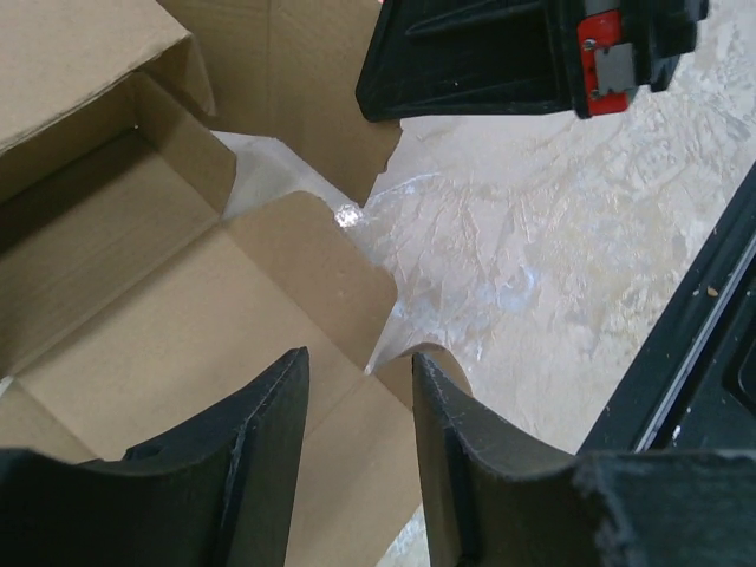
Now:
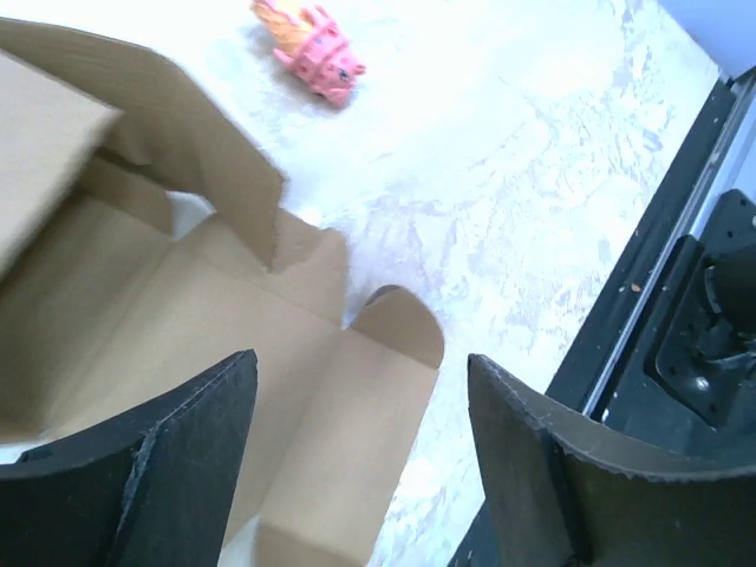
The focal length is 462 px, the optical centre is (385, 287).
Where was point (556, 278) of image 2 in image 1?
[624, 275]
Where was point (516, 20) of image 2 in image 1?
out of view
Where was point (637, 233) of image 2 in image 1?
[716, 231]
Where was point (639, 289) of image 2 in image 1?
[716, 294]
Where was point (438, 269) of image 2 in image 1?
[493, 259]
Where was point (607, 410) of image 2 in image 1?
[679, 427]
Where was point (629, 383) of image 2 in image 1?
[704, 397]
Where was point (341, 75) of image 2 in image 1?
hidden
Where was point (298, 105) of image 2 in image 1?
hidden
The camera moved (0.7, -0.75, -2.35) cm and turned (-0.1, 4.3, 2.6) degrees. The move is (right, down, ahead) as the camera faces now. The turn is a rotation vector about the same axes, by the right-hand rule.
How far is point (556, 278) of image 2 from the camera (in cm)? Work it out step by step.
In image 1: (624, 275)
Lens distortion: small
With the camera's turn undone = (624, 275) rotated by (0.1, -4.3, -2.6) degrees = (581, 265)
Shift in x = 581 - 556 = 25 px
Pixels from centre = 581 - 385 = 196 px
Depth = (focal length × move right - pixels from centre × move ahead) / shift = (462 × 0.7 - 196 × (-2.35)) / 25 = (323.4 - (-460.6)) / 25 = 784 / 25 = 31.4 cm
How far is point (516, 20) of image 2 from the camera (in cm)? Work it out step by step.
In image 1: out of view, so can't triangulate
Estimated depth ≈ 36.7 cm
